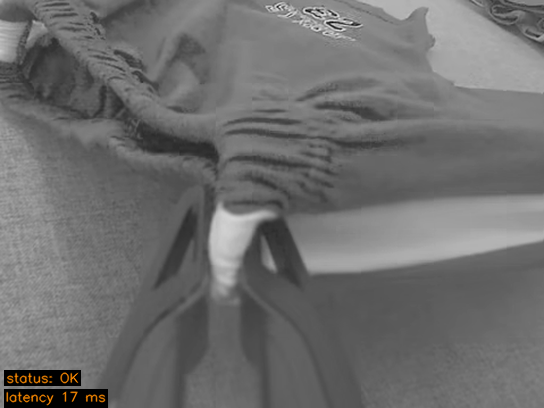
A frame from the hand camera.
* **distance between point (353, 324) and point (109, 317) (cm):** 8.7
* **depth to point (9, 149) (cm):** 19.8
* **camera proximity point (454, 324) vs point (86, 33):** point (86, 33)
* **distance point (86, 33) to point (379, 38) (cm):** 21.3
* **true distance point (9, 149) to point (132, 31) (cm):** 7.9
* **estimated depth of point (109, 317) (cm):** 16.8
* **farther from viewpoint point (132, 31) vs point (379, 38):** point (379, 38)
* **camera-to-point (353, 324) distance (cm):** 20.2
